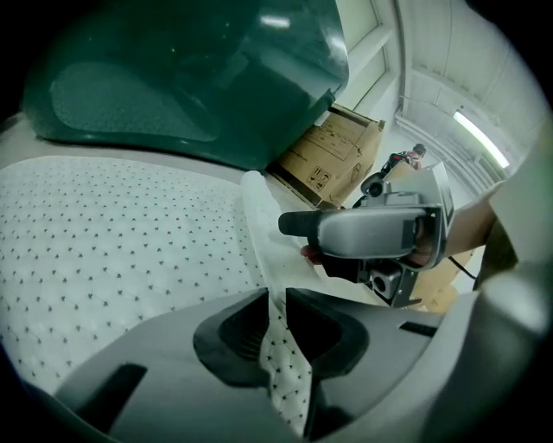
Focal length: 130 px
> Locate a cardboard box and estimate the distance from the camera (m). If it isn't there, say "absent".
(333,156), 0.616 m
